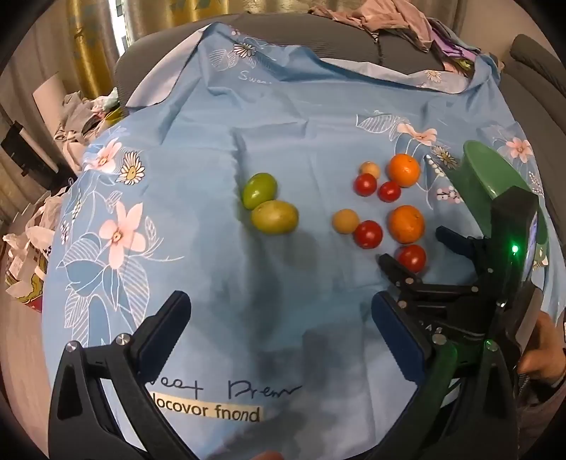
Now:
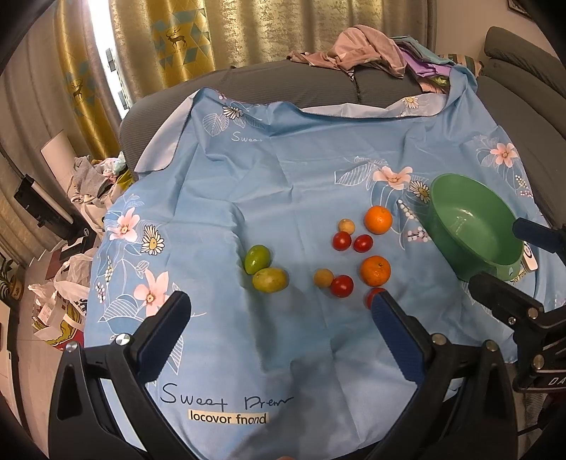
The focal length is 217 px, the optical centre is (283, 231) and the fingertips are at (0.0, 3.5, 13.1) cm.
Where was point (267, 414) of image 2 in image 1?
[262, 407]
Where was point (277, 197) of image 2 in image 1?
[288, 128]
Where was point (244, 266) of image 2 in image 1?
[242, 198]
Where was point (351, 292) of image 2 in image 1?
[380, 244]
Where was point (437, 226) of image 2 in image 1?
[469, 189]
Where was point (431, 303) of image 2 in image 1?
[466, 271]
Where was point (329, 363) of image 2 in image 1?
[356, 336]
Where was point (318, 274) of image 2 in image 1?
[338, 216]
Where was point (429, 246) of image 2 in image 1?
[462, 208]
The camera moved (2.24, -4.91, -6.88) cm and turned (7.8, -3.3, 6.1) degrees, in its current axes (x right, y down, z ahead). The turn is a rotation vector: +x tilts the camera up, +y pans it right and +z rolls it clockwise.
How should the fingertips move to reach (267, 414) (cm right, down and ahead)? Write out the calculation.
Match in image 1: (262, 407)
Lens distortion: too large to triangulate
Estimated depth ≈ 17.1 cm
Right of the camera ≈ -1.8 cm
Down from the camera ≈ 19.7 cm
From the fingertips = (right, down, depth) - fingertips = (-1.8, 19.7, 17.1) - (0.0, 3.5, 13.1) = (-1.8, 16.2, 4.0) cm
Between the fingers? no
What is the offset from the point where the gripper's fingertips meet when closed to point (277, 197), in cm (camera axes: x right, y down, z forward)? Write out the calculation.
Match in image 1: (288, 128)
Lens distortion: too large to triangulate
Estimated depth ≈ 37.5 cm
Right of the camera ≈ -1.2 cm
Down from the camera ≈ -5.9 cm
From the fingertips = (right, down, depth) - fingertips = (-1.2, -5.9, 37.5) - (0.0, 3.5, 13.1) = (-1.2, -9.4, 24.4) cm
Between the fingers? no
